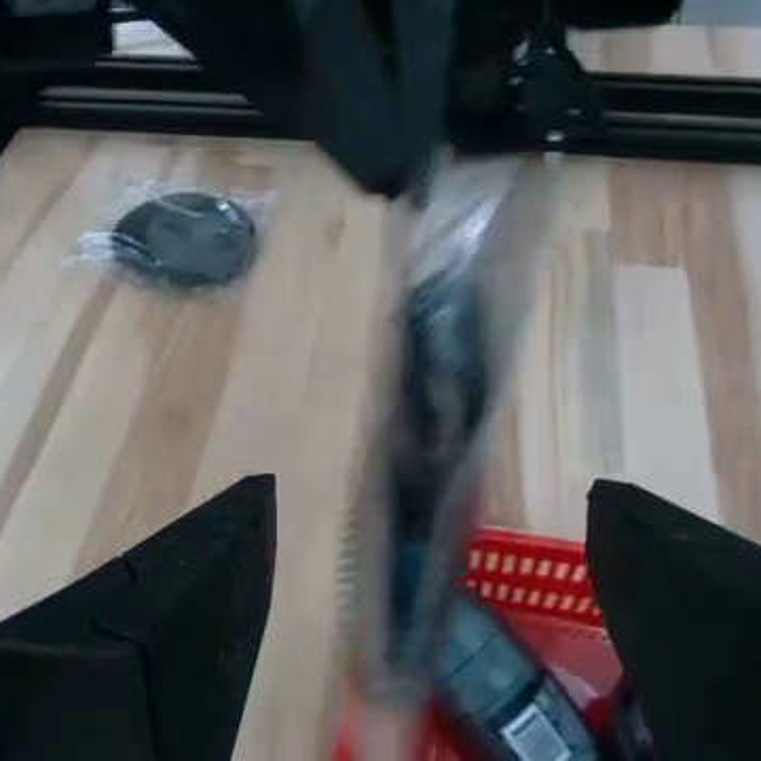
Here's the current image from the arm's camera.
Teleop here, how wide is the dark disc at (189, 231) so I can set the jaws (inches)?

Approximately 3.3 inches

Q: distance between the red basket at (527, 569) and the dark disc at (189, 231) (inches)?

Approximately 12.0 inches

Tell me the distance from the viewpoint to the dark disc at (189, 231). (Unit: inches)

Approximately 17.6 inches

